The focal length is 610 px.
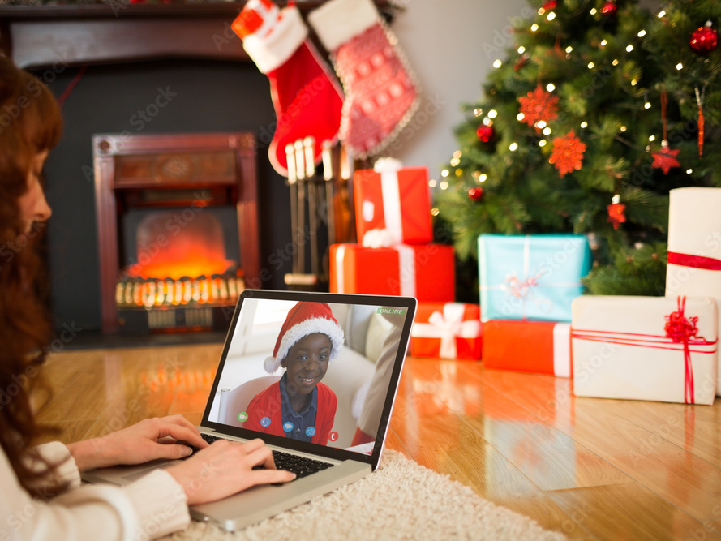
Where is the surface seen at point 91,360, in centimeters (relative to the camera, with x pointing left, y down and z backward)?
(105, 35, -235)

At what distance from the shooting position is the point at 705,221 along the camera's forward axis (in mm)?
1611

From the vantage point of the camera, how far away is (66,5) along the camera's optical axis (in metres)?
2.64

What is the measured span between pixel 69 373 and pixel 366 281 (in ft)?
3.62

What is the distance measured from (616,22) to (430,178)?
114cm

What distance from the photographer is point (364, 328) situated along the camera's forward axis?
1.07 m

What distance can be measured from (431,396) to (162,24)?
2100 millimetres

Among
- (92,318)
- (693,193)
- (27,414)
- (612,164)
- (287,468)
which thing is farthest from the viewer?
(92,318)

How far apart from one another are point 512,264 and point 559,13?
881 millimetres

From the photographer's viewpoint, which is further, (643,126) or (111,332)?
(111,332)

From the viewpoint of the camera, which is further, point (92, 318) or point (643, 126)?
point (92, 318)

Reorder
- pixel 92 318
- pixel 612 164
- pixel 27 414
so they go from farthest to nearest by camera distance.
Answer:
pixel 92 318 → pixel 612 164 → pixel 27 414

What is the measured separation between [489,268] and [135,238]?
181 centimetres

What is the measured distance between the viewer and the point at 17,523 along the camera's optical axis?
56 cm

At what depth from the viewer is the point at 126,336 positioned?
2.81 m

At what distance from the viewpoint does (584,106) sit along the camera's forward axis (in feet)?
6.43

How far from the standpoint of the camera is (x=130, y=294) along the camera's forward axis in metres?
2.81

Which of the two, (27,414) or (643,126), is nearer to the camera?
(27,414)

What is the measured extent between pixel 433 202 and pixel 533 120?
806 millimetres

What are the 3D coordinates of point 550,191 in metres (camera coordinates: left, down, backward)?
(-0.65, -0.27, -2.14)

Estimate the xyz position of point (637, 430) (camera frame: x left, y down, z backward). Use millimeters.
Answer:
(-596, 344, -1342)

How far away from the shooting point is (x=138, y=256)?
119 inches

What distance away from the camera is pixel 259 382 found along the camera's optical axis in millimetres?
1092
